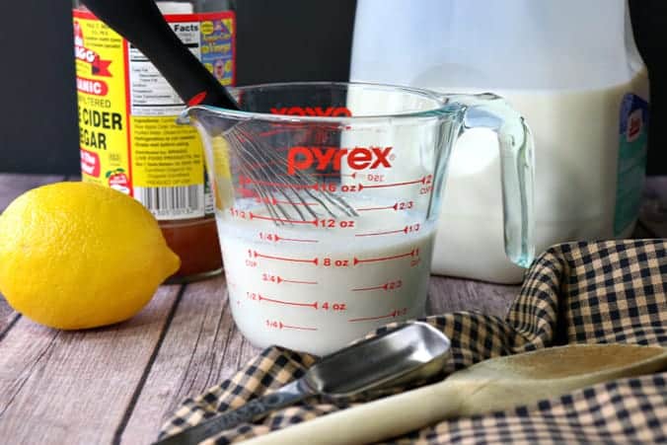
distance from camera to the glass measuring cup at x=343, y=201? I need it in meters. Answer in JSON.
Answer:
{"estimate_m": 0.598}
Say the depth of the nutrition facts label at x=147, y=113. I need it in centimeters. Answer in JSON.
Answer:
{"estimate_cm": 67.7}
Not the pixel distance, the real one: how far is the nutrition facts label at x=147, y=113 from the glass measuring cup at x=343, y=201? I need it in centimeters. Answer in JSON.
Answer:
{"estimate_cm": 12.7}
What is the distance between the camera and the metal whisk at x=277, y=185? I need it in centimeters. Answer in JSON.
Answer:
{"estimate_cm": 59.3}
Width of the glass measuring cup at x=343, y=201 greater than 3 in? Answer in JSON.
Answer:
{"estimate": true}
